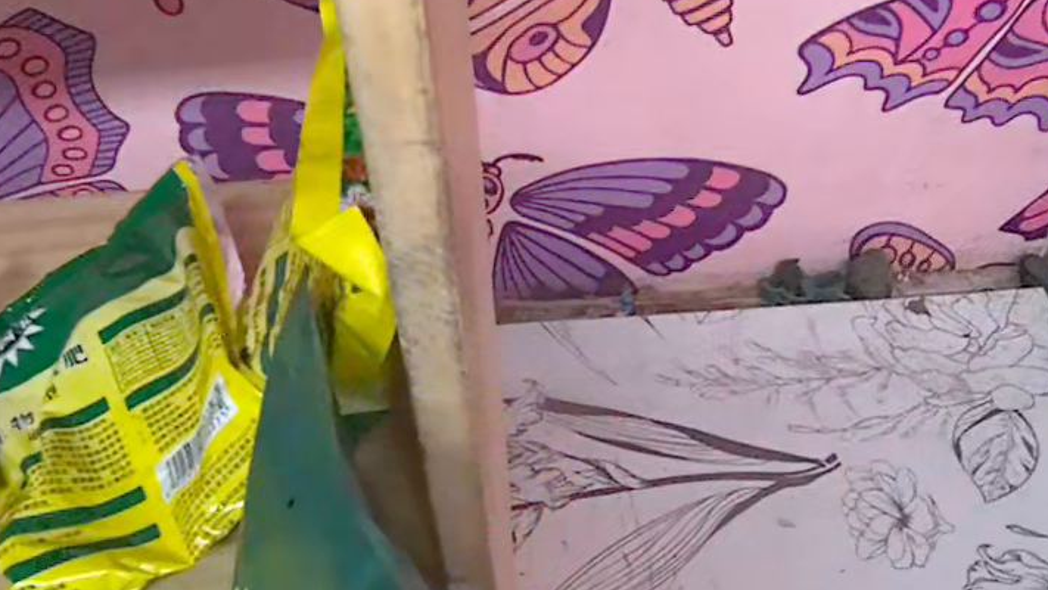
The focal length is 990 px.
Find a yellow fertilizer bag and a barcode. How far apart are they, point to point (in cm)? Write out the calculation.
Yellow fertilizer bag: at (112, 375), depth ≈ 31.9 cm
Barcode: at (182, 462), depth ≈ 29.5 cm
Difference in the image plane ≈ 3.8 cm
Depth difference = 31.9 − 29.5 = 2.4 cm
Total distance = √(difference in the image plane² + depth difference²) = √(3.8² + 2.4²) = 4.5 cm
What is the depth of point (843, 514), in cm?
54.9
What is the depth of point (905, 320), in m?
0.632
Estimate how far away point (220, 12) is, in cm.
55.3
